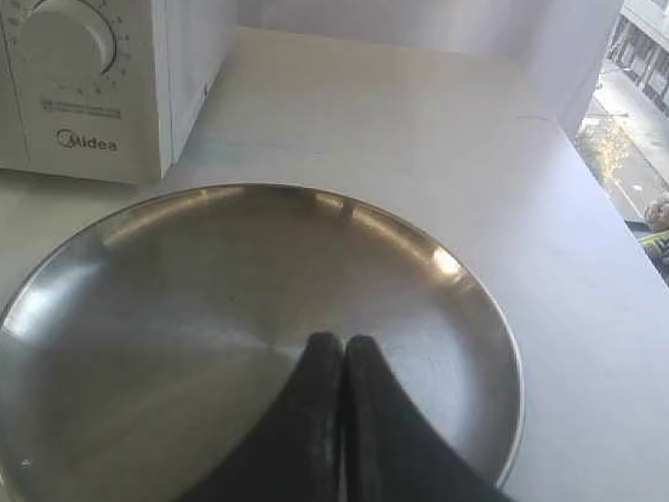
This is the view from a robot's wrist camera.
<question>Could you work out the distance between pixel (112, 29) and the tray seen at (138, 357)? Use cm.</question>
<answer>17.9 centimetres</answer>
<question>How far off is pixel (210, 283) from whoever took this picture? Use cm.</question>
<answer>35.9 centimetres</answer>
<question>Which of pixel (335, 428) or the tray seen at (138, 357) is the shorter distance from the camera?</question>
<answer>pixel (335, 428)</answer>
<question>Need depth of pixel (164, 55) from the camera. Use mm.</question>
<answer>360 millimetres</answer>
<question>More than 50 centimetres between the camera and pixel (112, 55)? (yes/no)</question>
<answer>no</answer>
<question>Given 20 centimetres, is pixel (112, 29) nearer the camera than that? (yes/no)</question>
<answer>no</answer>
